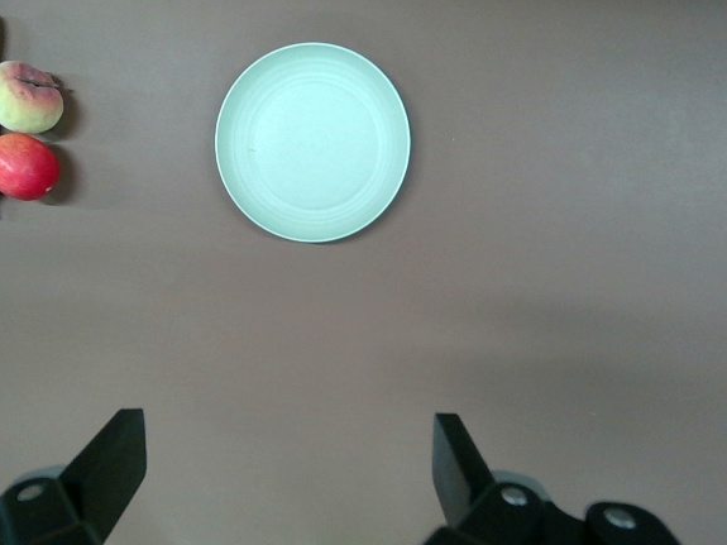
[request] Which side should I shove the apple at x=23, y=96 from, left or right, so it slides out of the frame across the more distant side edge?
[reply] left
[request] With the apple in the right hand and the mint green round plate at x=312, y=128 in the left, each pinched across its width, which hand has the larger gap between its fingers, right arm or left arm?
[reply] left arm
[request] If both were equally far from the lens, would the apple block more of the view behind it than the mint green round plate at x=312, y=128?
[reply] no
